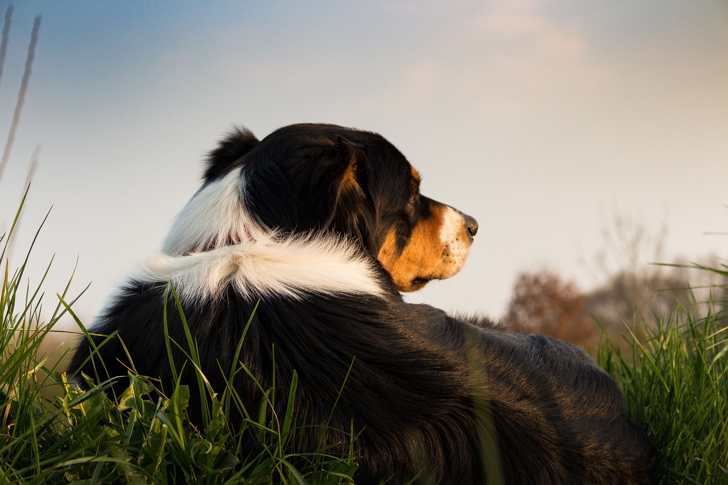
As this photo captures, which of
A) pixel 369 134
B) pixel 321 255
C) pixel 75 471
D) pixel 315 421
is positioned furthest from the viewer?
pixel 369 134

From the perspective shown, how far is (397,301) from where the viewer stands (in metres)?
2.44

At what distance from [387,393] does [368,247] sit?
2.87ft

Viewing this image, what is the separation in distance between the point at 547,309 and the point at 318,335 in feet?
79.6

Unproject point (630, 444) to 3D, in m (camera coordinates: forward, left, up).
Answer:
(2.48, -1.11, -0.84)

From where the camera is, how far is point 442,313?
248cm

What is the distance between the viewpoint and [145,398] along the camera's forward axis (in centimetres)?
207

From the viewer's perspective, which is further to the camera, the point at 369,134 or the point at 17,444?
the point at 369,134

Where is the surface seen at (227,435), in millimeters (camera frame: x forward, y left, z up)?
(1791, 412, -584)

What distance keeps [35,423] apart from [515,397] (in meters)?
1.59

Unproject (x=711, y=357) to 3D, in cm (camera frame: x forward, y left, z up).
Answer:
(333, -195, -65)

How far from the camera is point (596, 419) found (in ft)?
7.86

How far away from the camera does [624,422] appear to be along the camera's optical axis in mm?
2566

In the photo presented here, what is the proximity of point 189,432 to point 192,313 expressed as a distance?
0.44 m

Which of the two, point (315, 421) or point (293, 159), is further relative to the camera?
point (293, 159)

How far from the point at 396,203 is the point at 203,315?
1335mm

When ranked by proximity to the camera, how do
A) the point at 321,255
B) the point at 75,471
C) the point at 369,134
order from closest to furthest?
the point at 75,471 → the point at 321,255 → the point at 369,134

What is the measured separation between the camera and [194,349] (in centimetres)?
183

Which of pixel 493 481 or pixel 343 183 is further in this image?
pixel 343 183

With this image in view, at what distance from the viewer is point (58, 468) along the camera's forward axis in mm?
1700

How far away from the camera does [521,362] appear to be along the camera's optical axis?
2344mm

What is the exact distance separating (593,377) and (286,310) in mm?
1404

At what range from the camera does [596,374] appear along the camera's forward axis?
2.64m
